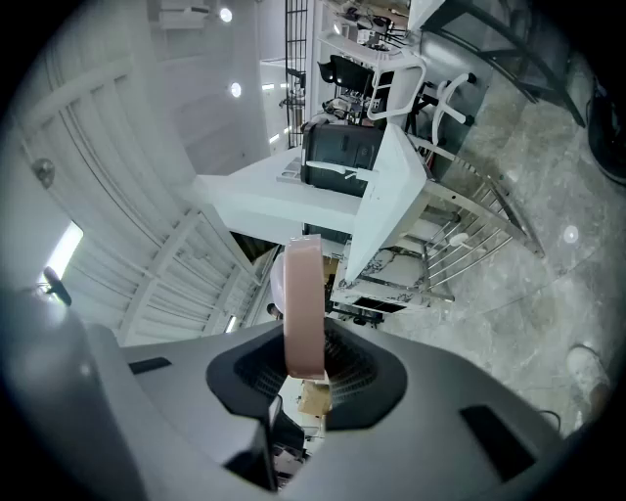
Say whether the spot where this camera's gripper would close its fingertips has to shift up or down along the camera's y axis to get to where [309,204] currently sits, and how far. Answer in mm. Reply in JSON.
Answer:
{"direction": "up", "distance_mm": 396}

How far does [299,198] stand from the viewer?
1139 millimetres

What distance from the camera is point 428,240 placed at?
922 mm

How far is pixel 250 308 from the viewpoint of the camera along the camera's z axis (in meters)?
3.948

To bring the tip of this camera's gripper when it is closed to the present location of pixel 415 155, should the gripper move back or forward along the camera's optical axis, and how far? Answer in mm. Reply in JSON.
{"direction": "forward", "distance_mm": 226}

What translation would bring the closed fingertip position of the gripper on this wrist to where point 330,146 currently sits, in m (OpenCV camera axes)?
(0.134, -0.856, 0.895)

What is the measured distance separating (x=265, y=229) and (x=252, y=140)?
5490 millimetres

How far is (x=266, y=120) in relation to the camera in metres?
4.832

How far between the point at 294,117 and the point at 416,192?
254.22 inches

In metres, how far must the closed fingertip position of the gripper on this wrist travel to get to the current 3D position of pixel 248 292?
4.395

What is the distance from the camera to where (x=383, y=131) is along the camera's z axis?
87.2 cm

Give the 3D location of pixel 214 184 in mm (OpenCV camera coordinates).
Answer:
(-1009, -667, 1265)

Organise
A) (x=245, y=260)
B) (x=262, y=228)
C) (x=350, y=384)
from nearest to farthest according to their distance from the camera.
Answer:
(x=350, y=384)
(x=262, y=228)
(x=245, y=260)

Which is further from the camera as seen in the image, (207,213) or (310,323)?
(207,213)

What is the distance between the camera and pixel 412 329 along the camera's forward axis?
3.758ft

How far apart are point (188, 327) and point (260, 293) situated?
2226mm

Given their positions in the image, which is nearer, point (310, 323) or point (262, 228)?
point (310, 323)

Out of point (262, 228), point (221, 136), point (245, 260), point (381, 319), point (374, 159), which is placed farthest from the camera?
point (221, 136)

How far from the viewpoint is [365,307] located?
134.5cm

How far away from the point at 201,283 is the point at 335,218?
8.504 feet

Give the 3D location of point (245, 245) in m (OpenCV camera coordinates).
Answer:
(-1.509, -0.104, 3.110)

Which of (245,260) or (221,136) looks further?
(221,136)

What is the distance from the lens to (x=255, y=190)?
1190 mm

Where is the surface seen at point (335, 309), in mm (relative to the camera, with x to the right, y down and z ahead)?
(273, 768, 1797)

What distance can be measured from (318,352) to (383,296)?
3.725 ft

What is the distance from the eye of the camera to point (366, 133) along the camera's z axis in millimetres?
882

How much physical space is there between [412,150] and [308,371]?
0.560 meters
